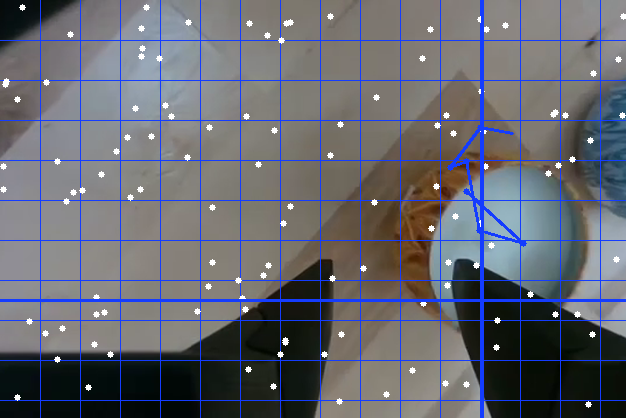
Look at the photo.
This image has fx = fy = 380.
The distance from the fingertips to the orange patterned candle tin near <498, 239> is 0.038 m.
